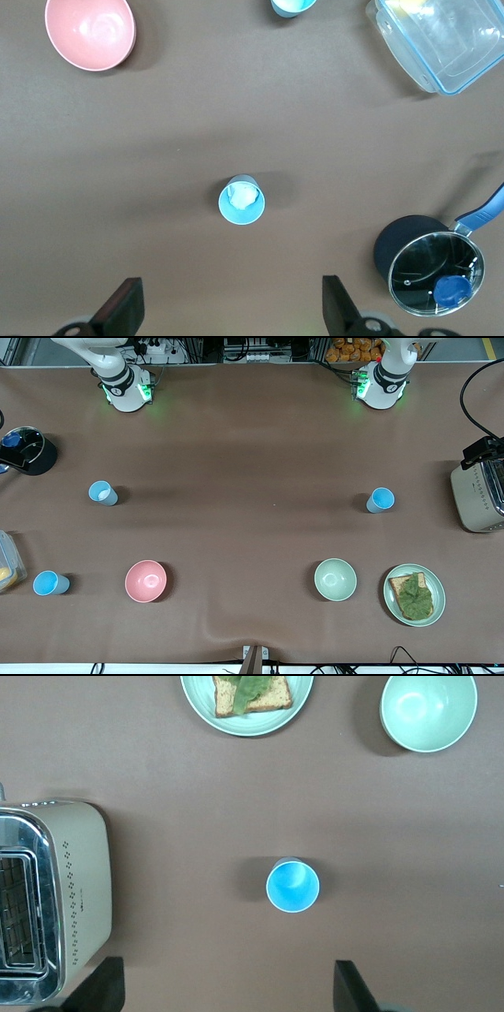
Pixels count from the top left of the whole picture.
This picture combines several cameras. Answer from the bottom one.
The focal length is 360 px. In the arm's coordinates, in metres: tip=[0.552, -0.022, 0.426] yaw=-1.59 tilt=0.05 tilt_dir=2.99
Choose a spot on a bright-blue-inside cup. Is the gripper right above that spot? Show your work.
Bright-blue-inside cup: pixel (294, 885)
Spot straight below the gripper: (248, 847)
Offset right in the image ≈ 0.075 m
Offset up in the image ≈ -0.064 m
Image right, in the arm's axes = (cos(yaw), sin(yaw)) = (cos(-1.59), sin(-1.59)) = (-0.019, -1.000)
Image up, in the arm's axes = (-sin(yaw), cos(yaw)) = (1.000, -0.019)
Move = offset right · image right + offset up · image up = 0.075 · (-0.019, -1.000) + (-0.064) · (1.000, -0.019) = (-0.065, -0.074) m
Goal = tip + move = (0.552, -0.022) + (-0.065, -0.074) = (0.487, -0.096) m
Length of the move = √((-0.065)² + (-0.074)²) = 0.098 m
Lined up (within 0.02 m)? 0.098 ≥ 0.02, so no
